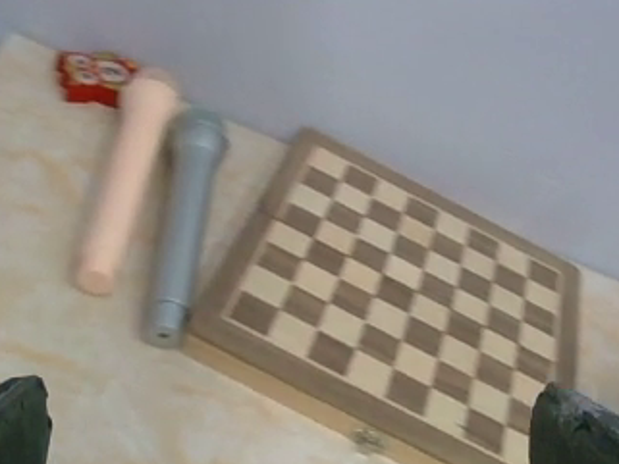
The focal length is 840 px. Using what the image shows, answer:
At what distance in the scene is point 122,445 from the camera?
49.7 cm

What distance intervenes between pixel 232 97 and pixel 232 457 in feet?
1.20

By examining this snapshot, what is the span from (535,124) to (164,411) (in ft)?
1.38

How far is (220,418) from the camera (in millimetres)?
539

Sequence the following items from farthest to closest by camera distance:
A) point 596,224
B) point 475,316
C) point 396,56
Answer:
point 596,224 > point 396,56 > point 475,316

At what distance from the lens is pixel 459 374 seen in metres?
0.62

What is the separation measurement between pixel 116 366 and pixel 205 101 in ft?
1.04

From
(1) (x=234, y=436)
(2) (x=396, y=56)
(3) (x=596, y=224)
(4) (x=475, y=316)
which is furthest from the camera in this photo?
(3) (x=596, y=224)

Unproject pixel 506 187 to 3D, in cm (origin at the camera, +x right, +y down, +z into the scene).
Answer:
(18.3, -4.0, 79.0)

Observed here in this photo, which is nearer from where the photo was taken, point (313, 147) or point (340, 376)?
point (340, 376)

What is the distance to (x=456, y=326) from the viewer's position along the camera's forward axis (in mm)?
654

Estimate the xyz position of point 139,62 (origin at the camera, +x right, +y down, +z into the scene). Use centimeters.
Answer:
(-15.3, -15.2, 75.8)

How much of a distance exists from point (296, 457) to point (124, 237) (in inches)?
7.66

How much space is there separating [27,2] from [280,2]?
0.23 metres

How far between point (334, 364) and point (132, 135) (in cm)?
24.1

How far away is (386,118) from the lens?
29.99 inches

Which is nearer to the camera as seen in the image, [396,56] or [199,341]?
[199,341]

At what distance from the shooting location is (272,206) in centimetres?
67.0

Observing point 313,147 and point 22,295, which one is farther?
point 313,147

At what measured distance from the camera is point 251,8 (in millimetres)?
713

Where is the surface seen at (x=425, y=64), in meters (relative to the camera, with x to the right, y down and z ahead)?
(0.097, -0.141, 0.724)

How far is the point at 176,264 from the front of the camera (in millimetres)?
582

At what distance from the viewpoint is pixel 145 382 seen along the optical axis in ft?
1.76
